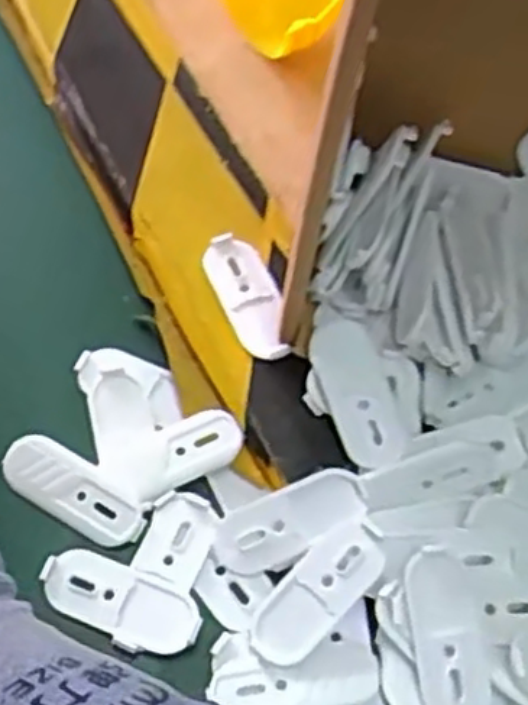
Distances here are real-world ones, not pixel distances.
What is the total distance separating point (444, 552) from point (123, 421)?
0.359ft

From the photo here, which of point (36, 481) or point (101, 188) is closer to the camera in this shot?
point (36, 481)

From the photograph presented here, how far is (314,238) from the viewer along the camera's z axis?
29.4cm

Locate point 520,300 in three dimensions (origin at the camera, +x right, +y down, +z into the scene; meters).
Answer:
(0.077, -0.016, 0.293)

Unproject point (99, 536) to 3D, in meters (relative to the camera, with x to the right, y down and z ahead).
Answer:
(-0.052, 0.058, 0.291)

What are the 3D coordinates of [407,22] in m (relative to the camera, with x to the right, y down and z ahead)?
(0.041, -0.096, 0.282)

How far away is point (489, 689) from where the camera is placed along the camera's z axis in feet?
0.880

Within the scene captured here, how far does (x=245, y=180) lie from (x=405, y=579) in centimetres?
15.6

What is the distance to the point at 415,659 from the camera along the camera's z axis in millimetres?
268

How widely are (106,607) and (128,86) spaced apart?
0.203 metres

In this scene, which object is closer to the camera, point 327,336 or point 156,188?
point 327,336

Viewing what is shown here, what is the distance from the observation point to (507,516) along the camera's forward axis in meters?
0.283

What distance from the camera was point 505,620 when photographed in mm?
275

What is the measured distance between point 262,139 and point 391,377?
0.109 meters

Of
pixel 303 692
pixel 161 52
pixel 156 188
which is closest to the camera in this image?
pixel 303 692

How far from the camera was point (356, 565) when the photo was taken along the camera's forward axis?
0.906ft

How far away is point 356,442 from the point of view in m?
0.295

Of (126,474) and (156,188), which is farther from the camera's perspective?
(156,188)

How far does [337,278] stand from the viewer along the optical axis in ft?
0.970

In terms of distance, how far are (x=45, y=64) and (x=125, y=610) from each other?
219 millimetres

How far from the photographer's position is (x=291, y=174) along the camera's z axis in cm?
34.6

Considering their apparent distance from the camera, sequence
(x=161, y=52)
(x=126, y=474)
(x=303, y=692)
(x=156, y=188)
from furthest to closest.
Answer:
(x=161, y=52) → (x=156, y=188) → (x=126, y=474) → (x=303, y=692)
